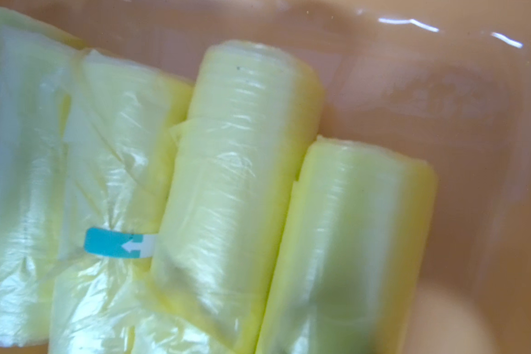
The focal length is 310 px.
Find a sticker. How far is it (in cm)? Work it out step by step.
Location: (108, 243)
Edge pixels: (84, 240), (153, 248)
Span in the image = √((153 − 84)² + (248 − 240)²) = 69 px
Physical span ≈ 2.7 cm
Depth = focal length × physical span ÷ span in the image = 310 × 2.7 ÷ 69 = 12.1 cm
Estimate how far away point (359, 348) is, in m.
0.091
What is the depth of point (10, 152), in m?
0.136
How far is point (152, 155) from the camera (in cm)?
11.9
